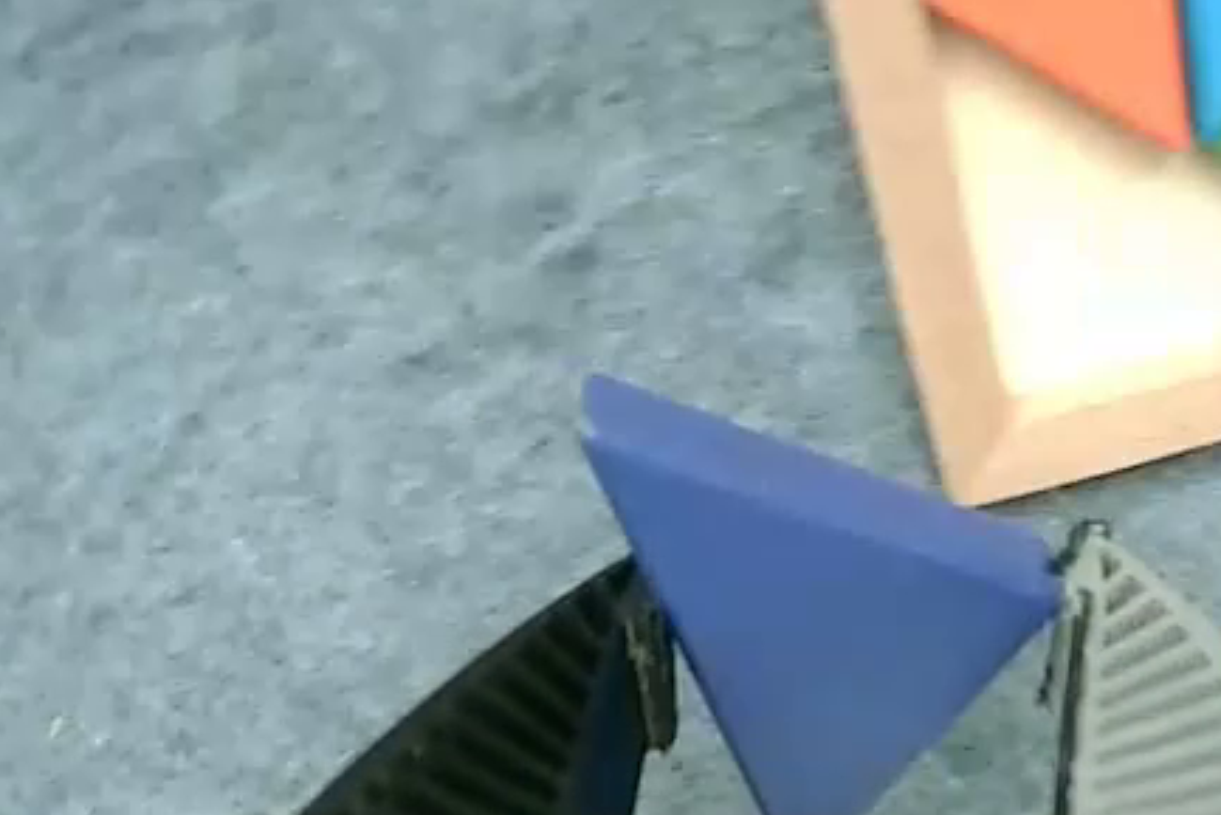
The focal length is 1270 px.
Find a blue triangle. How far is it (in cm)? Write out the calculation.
Position in the image: (847, 604)
Opposite edges: (677, 636), (944, 502)
Apparent size = √((944 − 677)² + (636 − 502)²) = 299 px
Actual size ≈ 2.8 cm
Depth = focal length × actual size / apparent size = 1270 × 2.8 / 299 = 11.9 cm
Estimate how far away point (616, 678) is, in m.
0.112
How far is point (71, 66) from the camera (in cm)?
14.9
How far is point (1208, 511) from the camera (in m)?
0.169
